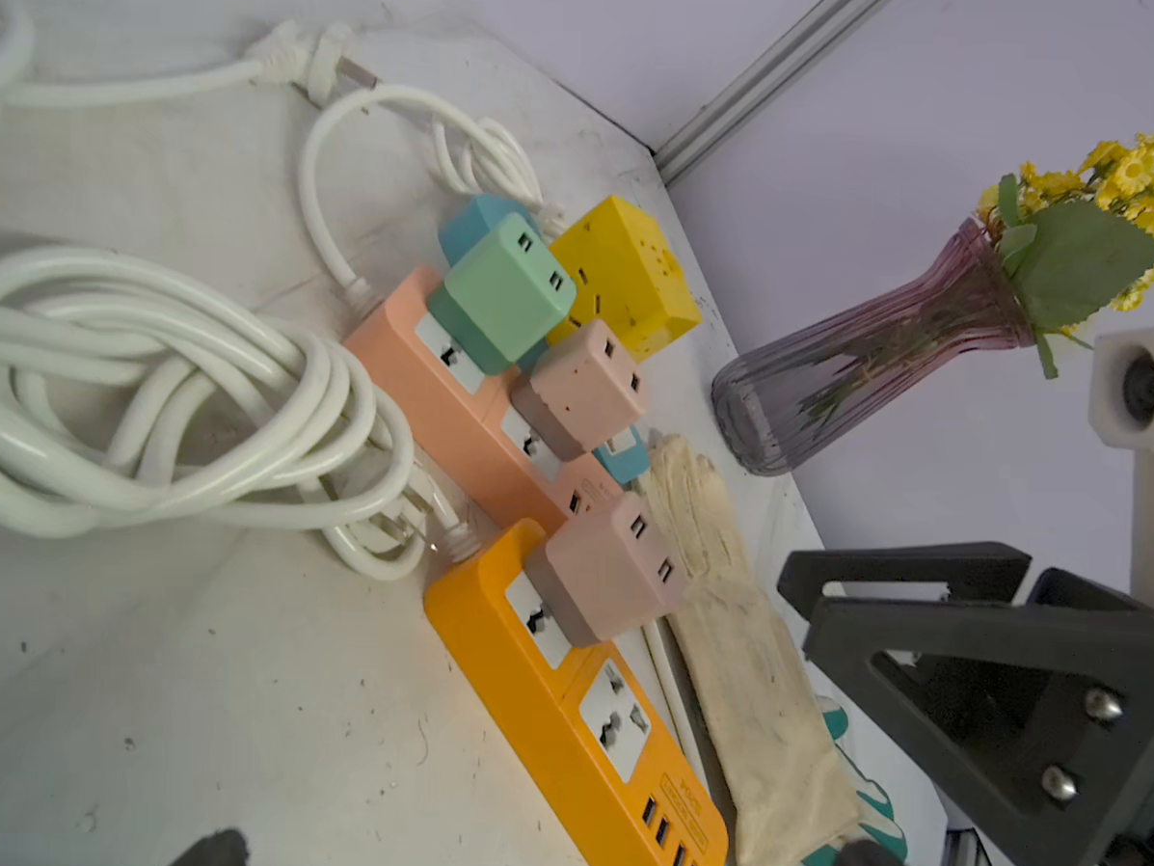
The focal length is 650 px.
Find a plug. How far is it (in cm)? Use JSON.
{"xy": [585, 393], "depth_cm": 27.1}
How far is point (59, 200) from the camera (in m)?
0.200
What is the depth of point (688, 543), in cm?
40.4
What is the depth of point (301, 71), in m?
0.295
